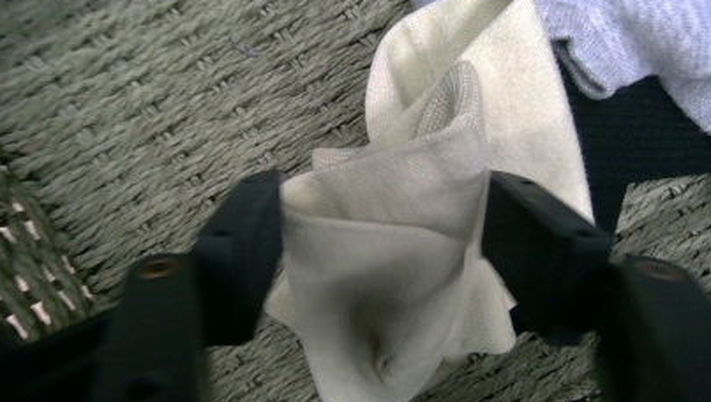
The range offset of the point at (x=591, y=186) beyond the point at (x=563, y=291) is 6 cm.
The distance between the camera and the bunched cream cloth at (x=399, y=253) comes out to 9 cm.
The segment joining the bunched cream cloth at (x=399, y=253) and the point at (x=30, y=194) has a length of 14 cm.
The depth of the point at (x=30, y=194) minus the depth of the point at (x=309, y=311) comes out to 4 cm.
Measured from the camera, the point at (x=119, y=196) is 14 cm away.
The range from the camera to the point at (x=52, y=265) is 13 cm.
